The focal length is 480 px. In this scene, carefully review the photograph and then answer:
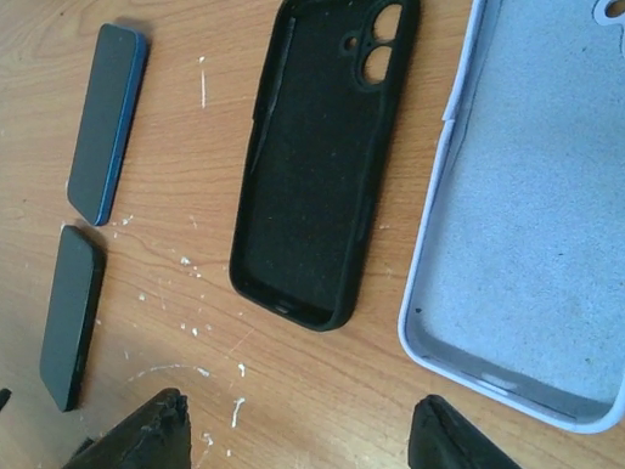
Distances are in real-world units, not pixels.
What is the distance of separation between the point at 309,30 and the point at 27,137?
15.52 inches

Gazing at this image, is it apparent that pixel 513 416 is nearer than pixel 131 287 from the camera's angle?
Yes

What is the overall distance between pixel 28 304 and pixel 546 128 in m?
0.482

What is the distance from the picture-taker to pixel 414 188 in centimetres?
19.2

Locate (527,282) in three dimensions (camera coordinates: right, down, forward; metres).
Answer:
(0.071, 0.016, 0.159)

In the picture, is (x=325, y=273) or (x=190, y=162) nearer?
(x=325, y=273)

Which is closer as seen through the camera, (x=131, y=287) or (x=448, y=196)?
(x=448, y=196)

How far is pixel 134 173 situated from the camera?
13.31 inches

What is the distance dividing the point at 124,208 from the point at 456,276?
0.845 ft

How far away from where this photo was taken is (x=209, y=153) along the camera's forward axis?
28.1 cm

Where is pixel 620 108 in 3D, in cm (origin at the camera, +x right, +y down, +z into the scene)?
(9.2, -3.8, 14.5)

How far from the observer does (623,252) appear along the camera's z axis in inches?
5.58

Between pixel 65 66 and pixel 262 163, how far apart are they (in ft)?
0.988

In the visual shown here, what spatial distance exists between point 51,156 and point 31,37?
15.5 centimetres

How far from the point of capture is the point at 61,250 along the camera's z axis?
392 mm

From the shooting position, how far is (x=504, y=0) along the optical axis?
6.69 inches

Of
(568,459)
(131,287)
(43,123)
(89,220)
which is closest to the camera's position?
(568,459)

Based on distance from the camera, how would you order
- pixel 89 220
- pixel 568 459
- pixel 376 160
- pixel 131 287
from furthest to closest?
pixel 89 220, pixel 131 287, pixel 376 160, pixel 568 459

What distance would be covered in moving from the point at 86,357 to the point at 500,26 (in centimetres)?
36.3

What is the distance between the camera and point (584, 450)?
0.148 meters

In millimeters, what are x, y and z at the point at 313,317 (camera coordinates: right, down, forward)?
(0, 37, 214)

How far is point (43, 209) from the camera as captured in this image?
1.474ft

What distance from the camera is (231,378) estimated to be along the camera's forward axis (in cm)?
25.7
